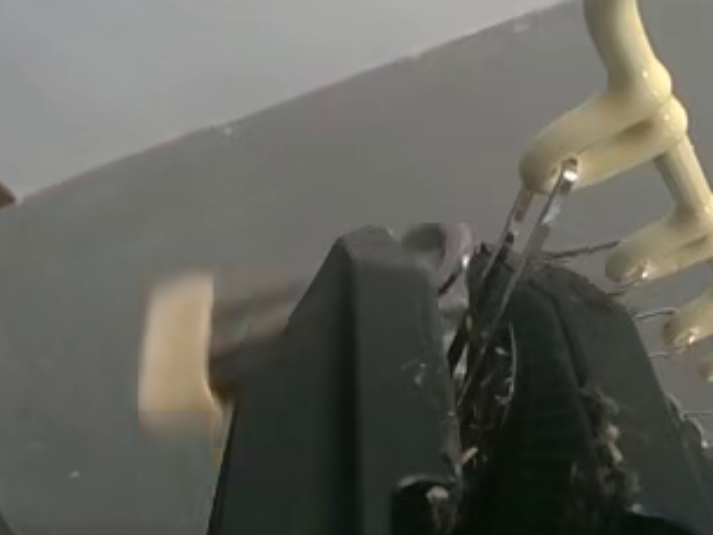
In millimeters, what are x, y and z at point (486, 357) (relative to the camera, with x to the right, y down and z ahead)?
(12, 8, 83)

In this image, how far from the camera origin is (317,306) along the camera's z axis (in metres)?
0.08

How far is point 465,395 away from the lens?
0.08 meters

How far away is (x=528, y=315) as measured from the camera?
82 mm

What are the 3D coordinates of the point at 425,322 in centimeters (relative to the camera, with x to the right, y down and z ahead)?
(0.6, 0.5, 7.5)

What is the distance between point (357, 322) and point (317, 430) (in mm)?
10

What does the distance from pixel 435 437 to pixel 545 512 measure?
0.037 feet

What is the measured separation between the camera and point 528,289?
0.09 m

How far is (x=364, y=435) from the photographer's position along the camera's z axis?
0.06 m

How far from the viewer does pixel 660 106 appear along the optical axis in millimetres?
96

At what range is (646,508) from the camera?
0.206ft

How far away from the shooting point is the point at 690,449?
0.232ft

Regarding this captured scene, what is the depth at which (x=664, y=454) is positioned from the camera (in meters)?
0.07

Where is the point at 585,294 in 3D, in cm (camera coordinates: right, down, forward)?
(2.1, 0.2, 8.4)
